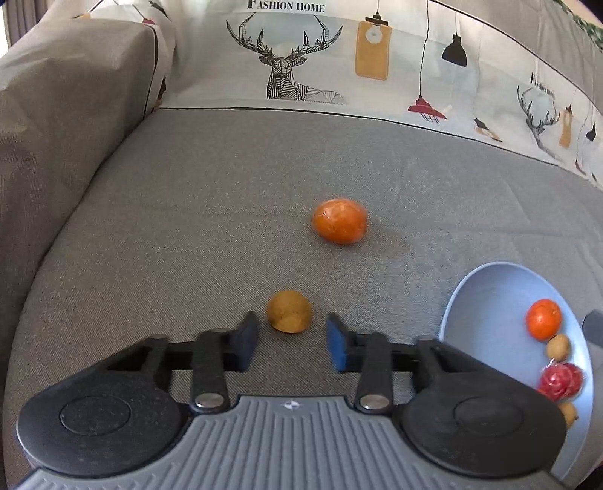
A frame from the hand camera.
Between the orange near (340,221) and the small brown round fruit near (289,311), which is nearer the lens?
small brown round fruit
Edge to edge, how wide is the small brown round fruit near (289,311) in mm?
28
For a 20 millimetres opening, is the orange near (340,221) narrow enough?
Nope.
Of the sofa backrest near (302,57) and the light blue plate near (486,302), which sits deeper in the scene?
sofa backrest
